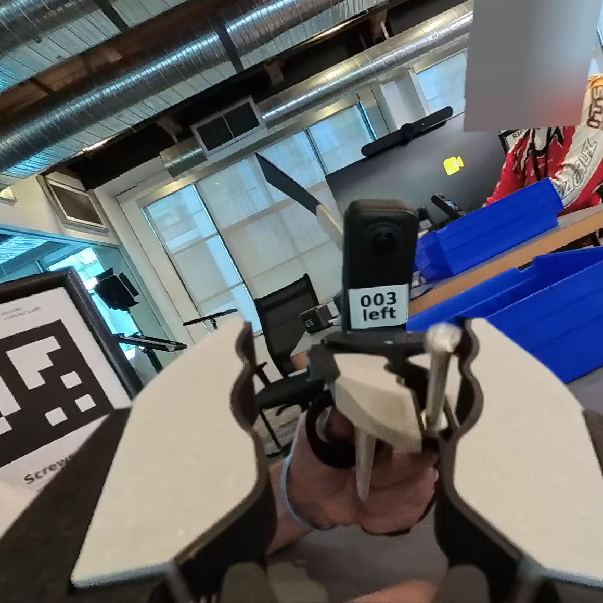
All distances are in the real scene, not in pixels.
Question: Length of the straight line joining the point at [394, 549] and the point at [115, 228]? Answer in a sentence.
Answer: Measured in 3D, the distance from the point at [394, 549] to the point at [115, 228] is 5.22 metres.

Question: Roughly how far is the point at [200, 411] from the point at [260, 575] in the actual scene? Answer in a sentence.
Answer: As the crow flies, the point at [200, 411] to the point at [260, 575] is 0.04 metres.

Question: Give me the depth of the point at [260, 575]. Answer in a sentence.
Answer: The camera is separated from the point at [260, 575] by 0.06 metres.

Question: Let me know the depth of the point at [22, 239]. Answer in a sentence.
Answer: The point at [22, 239] lies at roughly 4.21 metres from the camera.

Question: From the camera's point of view, which is nearer: the point at [31, 235] or the point at [394, 549]? Answer in a sentence.
Answer: Of the point at [394, 549] and the point at [31, 235], the one nearer the lens is the point at [394, 549].

Question: Is the point at [115, 228] in excess of 10 metres from the lens?
Answer: no

Question: Relative to the camera, is the point at [129, 215] nearer than the point at [200, 411]?
Answer: no

